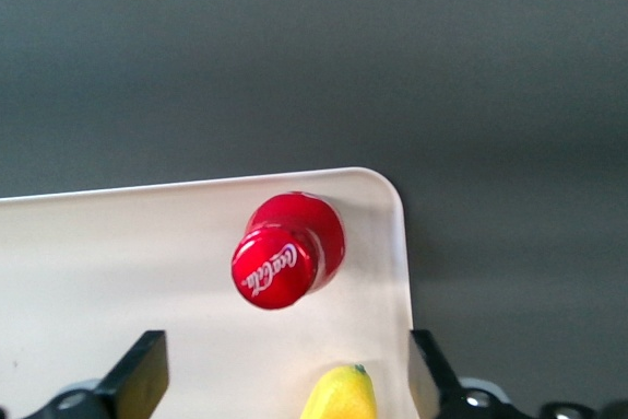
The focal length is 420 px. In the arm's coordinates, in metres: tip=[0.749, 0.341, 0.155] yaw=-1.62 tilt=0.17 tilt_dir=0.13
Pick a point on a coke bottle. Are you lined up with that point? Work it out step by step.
Coke bottle: pixel (288, 252)
Where the gripper would land: (305, 274)
Error right in the picture ≈ 0.004 m
Error up in the picture ≈ 0.034 m
Picture right, in the arm's axes = (cos(yaw), sin(yaw)) = (cos(-1.62), sin(-1.62)) = (-0.049, -0.999)
Picture up, in the arm's axes = (-sin(yaw), cos(yaw)) = (0.999, -0.049)
Move = error right * picture right + error up * picture up = 0.004 * (-0.049, -0.999) + 0.034 * (0.999, -0.049) = (0.034, -0.006) m
Goal = tip + move = (0.749, 0.341) + (0.034, -0.006) = (0.783, 0.335) m
Distance to move = sqrt(0.034^2 + (-0.006)^2) = 0.035 m
Lined up (within 0.02 m)? 0.035 >= 0.02, so no
